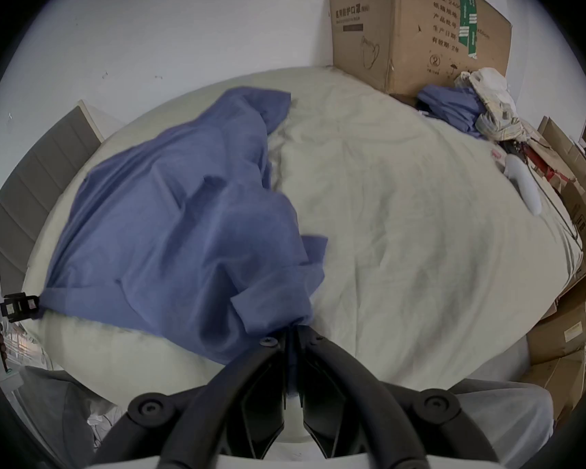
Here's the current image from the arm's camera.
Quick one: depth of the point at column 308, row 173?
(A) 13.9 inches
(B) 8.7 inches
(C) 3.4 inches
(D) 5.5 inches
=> B
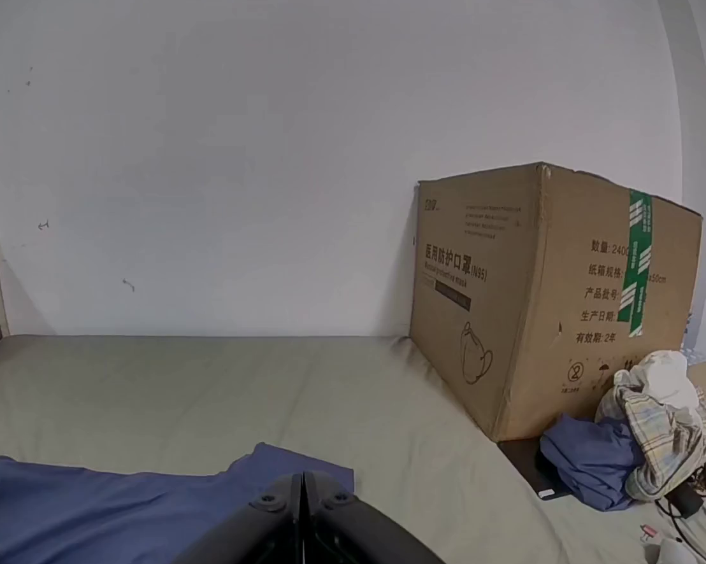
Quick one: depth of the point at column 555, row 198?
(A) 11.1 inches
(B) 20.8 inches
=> B
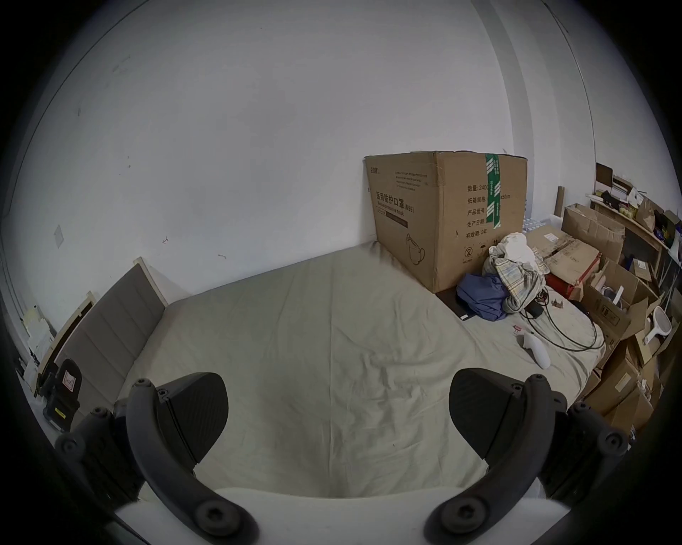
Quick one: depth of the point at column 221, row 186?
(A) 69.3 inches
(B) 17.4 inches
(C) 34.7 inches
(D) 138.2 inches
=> C
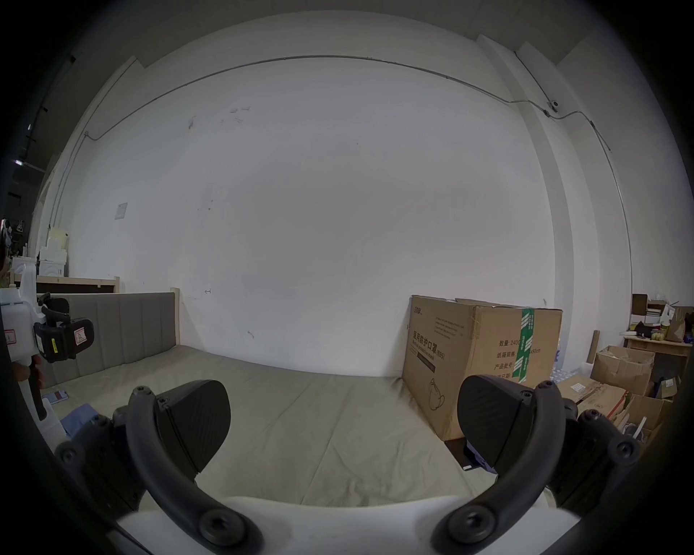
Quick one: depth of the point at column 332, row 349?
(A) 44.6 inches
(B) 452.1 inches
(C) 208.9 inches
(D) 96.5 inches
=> A
